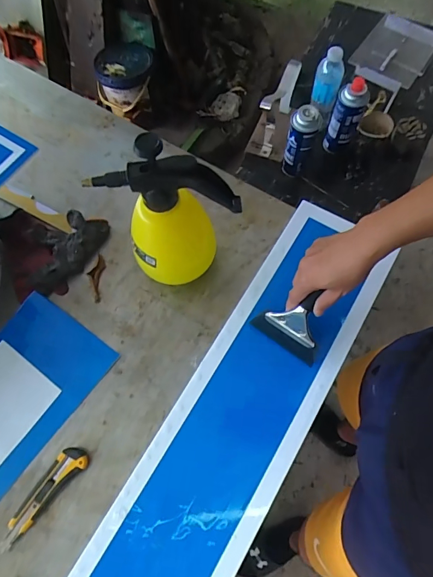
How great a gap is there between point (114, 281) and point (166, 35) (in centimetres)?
119.4

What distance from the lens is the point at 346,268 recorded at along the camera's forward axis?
0.504 meters

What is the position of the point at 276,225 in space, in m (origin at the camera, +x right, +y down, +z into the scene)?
(0.114, -0.120, 0.750)

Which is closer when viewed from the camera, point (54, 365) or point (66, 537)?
point (66, 537)

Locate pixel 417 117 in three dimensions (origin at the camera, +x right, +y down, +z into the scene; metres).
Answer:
(0.508, -0.432, 0.989)

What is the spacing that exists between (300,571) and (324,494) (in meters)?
0.225

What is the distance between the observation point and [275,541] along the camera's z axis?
45.74 inches

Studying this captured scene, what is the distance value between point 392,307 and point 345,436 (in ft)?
1.779

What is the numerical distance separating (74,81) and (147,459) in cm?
156.9

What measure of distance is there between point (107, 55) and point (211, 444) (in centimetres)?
138.0

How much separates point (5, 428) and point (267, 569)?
0.896 metres

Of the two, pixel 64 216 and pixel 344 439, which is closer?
pixel 64 216

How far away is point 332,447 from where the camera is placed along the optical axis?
1260 millimetres

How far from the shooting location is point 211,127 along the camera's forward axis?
1554 mm

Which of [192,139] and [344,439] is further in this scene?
[192,139]

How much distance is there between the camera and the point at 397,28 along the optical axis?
99.8cm

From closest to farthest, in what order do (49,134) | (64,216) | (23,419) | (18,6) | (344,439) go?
(23,419)
(64,216)
(49,134)
(344,439)
(18,6)

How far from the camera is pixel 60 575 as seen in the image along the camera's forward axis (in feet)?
1.825

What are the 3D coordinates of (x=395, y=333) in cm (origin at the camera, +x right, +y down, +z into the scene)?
(63.1, 15.7, 138.3)

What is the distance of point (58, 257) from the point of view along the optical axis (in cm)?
70.7

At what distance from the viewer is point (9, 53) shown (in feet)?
4.724

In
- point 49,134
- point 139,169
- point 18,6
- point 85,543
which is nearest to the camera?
point 139,169

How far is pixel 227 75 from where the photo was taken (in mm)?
1648
